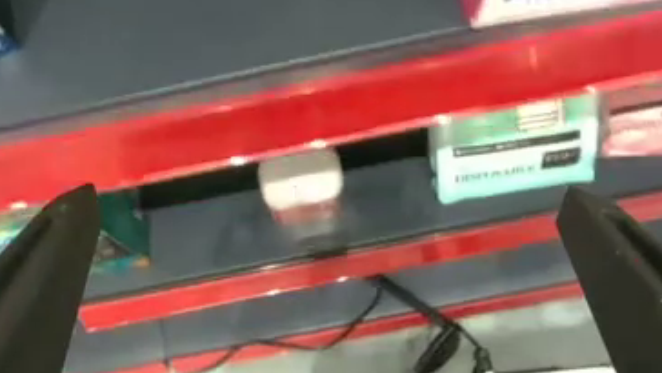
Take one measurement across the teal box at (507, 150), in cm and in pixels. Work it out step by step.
Actual size ≈ 18.0 cm
Endpoints: (433, 162), (596, 136)
Apparent size = √((596 − 433)² + (162 − 136)²) = 165 px
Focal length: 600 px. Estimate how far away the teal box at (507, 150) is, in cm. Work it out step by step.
Distance = focal length × actual size / apparent size = 600 × 18.0 / 165 = 65.5 cm
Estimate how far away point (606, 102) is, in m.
0.667
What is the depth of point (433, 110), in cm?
30.4
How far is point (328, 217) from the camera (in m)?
0.709
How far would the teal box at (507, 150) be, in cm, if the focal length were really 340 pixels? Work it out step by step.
Distance = focal length × actual size / apparent size = 340 × 18.0 / 165 = 37.1 cm
